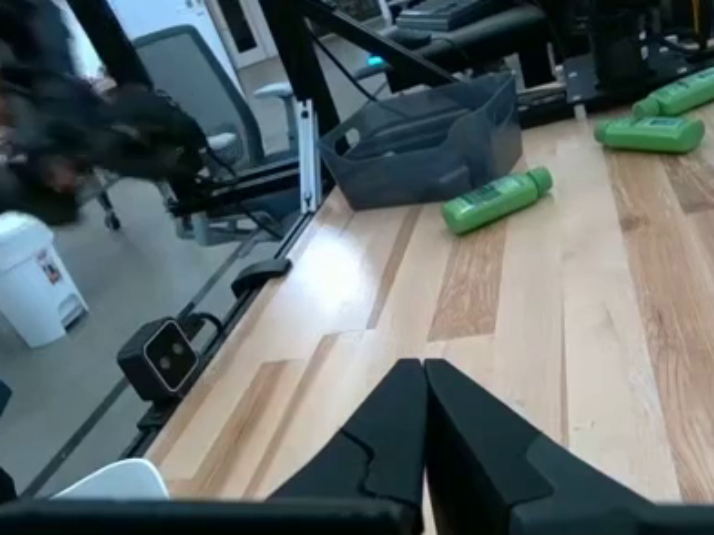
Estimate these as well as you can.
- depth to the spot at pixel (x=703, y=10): 67cm
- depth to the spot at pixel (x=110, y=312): 299cm
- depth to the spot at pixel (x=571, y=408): 30cm
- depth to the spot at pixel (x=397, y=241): 56cm
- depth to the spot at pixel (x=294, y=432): 37cm
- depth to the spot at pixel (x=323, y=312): 49cm
